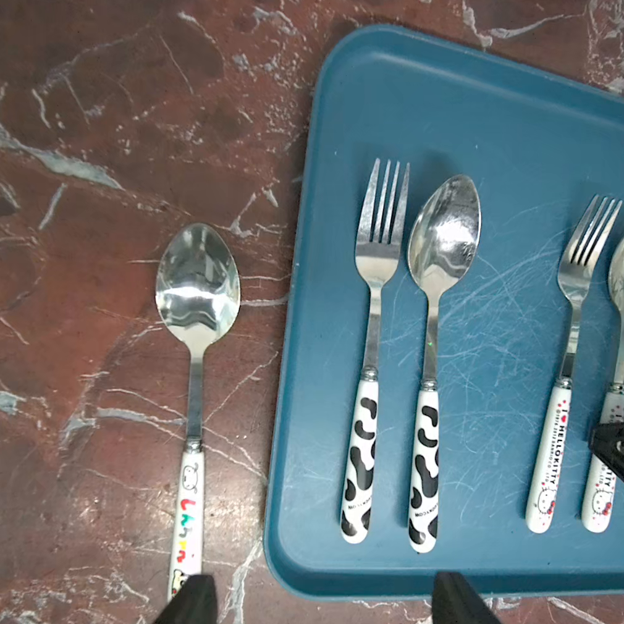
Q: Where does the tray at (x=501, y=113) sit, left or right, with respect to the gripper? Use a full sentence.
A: Relative to the end effector, the tray at (x=501, y=113) falls on the right.
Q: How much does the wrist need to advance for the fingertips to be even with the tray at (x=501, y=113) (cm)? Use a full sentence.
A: Along where the gripper points, the separation between its tips and the tray at (x=501, y=113) is 18.8 cm.
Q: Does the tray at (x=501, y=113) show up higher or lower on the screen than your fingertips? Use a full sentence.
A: In the image, the tray at (x=501, y=113) appears higher than the fingertips.
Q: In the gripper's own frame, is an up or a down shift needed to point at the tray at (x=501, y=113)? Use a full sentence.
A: In gripper coordinates, the vertical direction toward the tray at (x=501, y=113) is up.
